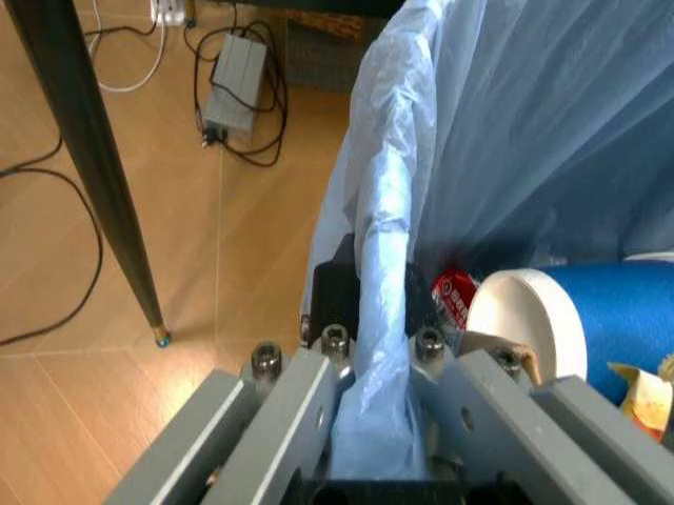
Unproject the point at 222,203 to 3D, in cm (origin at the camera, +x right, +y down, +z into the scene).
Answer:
(-29.1, -10.1, 87.8)

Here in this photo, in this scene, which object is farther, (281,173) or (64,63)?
(281,173)

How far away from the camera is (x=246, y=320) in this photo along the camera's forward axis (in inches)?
31.79

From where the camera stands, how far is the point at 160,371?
0.738m

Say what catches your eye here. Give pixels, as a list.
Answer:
- red can (456, 298)

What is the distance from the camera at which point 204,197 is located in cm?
87.3

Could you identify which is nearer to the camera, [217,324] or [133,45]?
[217,324]

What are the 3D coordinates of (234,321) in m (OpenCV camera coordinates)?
(-0.238, 0.114, 0.801)

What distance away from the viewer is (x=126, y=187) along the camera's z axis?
41.2 cm

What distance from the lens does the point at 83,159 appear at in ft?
1.147

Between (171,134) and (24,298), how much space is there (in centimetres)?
42.4

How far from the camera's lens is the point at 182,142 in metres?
0.905

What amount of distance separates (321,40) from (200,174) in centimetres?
43.9

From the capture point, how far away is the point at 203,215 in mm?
860

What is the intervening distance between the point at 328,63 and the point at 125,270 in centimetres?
71.1

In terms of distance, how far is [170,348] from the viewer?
2.479 ft

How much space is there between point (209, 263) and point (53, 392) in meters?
0.358

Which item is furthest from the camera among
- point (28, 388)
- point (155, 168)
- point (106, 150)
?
point (155, 168)
